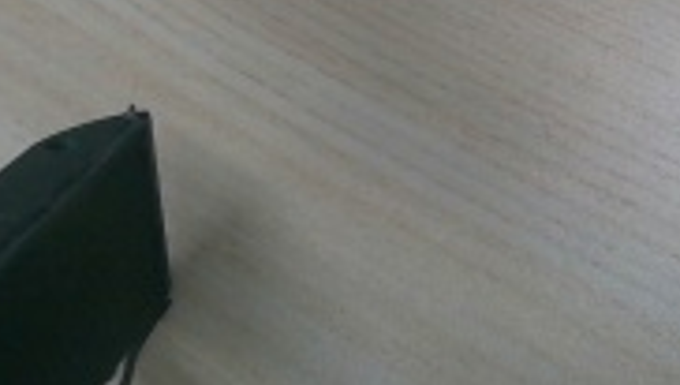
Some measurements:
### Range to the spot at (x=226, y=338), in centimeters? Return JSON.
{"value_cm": 10.2}

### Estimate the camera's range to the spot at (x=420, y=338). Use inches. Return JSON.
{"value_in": 3.9}

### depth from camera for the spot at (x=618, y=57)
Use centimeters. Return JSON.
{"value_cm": 10.8}

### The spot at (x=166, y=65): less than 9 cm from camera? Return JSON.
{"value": false}

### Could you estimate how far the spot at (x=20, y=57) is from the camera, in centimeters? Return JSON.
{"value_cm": 12.0}

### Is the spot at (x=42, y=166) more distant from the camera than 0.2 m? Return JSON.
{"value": false}

